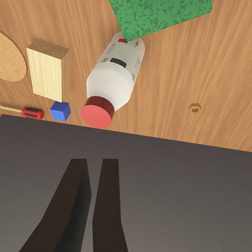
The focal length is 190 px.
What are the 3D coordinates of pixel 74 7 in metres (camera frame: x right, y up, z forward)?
(-0.067, 0.153, 0.249)

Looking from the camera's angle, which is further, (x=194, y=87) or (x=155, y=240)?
(x=155, y=240)

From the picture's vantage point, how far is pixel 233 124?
1.086 ft

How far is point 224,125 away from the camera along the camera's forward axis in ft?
1.103

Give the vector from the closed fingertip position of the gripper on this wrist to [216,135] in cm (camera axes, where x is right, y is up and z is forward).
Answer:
(18.1, 0.6, 27.0)

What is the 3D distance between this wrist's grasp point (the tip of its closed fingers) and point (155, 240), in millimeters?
497

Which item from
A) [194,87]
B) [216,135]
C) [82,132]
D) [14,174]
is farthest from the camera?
[82,132]

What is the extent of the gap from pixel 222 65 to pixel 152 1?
13.1 centimetres

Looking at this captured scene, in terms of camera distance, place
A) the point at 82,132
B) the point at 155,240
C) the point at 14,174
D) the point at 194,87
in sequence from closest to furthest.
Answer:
the point at 194,87 → the point at 155,240 → the point at 14,174 → the point at 82,132

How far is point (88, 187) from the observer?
0.086 m

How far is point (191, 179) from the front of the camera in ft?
1.992

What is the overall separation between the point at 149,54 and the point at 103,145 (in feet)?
1.579

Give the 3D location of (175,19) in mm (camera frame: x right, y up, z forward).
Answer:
(53, 113, 204)

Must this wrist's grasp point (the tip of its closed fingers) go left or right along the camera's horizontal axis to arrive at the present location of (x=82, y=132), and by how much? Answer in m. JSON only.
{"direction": "left", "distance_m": 0.157}

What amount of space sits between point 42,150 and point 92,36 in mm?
540

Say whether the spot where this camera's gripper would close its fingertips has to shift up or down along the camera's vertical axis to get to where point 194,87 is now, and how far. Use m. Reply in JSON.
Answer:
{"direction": "up", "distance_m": 0.083}

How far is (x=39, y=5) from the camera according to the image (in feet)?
0.842

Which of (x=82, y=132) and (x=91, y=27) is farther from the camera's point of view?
(x=82, y=132)

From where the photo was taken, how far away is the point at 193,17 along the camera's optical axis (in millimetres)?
199

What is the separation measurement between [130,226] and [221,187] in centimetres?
29.9

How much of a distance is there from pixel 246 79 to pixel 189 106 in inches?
3.50

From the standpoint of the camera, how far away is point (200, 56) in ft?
0.851

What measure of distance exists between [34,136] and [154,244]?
21.98 inches

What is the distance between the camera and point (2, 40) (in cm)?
30.4

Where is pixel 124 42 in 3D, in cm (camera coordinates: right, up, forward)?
(-0.1, 9.9, 23.0)

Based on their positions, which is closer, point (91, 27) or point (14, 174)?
point (91, 27)

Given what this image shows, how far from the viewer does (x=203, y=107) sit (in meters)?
0.318
